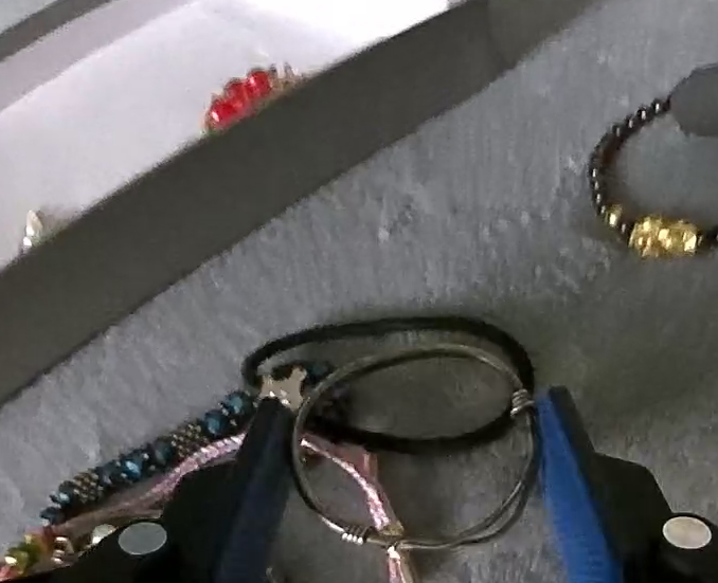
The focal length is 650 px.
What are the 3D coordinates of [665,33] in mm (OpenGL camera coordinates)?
(121, 102, -224)

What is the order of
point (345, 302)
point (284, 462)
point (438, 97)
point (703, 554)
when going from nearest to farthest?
point (703, 554) < point (284, 462) < point (345, 302) < point (438, 97)

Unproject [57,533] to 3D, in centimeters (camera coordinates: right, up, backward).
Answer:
(-6.5, -5.2, -12.3)

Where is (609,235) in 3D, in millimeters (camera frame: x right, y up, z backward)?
(65, 14, -160)

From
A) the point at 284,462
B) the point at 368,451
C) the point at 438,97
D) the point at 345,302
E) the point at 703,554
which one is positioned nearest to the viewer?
the point at 703,554

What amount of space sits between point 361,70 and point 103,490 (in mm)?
130

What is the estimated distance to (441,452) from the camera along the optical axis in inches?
5.10

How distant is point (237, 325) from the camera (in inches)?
6.50

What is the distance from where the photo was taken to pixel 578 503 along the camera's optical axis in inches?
3.52

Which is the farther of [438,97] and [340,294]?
[438,97]

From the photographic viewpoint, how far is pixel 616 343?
138mm

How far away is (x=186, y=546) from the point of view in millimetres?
82

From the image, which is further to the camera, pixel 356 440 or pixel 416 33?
pixel 416 33

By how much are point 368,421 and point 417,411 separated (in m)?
0.011

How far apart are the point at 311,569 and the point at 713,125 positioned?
164 millimetres

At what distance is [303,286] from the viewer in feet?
0.558

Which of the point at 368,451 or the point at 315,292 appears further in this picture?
the point at 315,292

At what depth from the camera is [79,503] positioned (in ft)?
0.443

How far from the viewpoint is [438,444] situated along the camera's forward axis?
130mm

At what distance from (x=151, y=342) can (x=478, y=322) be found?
84 mm

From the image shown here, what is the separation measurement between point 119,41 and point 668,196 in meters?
0.268

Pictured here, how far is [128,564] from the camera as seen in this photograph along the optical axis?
0.075 metres

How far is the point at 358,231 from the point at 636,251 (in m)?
0.075
